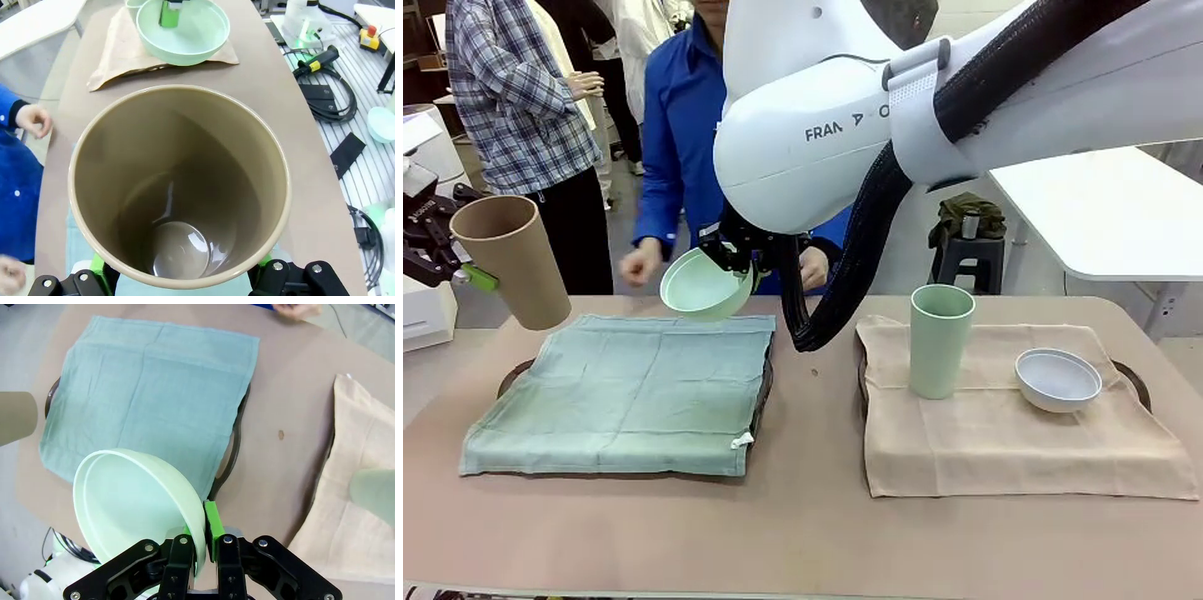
Does the camera see the point at (142, 49) at a greater distance than the point at (51, 2)?
no
What distance is the point at (15, 193) from the camera at, in cm?
49.2
Where along the depth axis is the point at (343, 162), counting from the camera, in cm?
56.8
Give me the direct distance from the point at (15, 193) to the point at (91, 101). Measure in cm.
29.7
Find the depth of the point at (324, 109). Measure in cm.
65.6
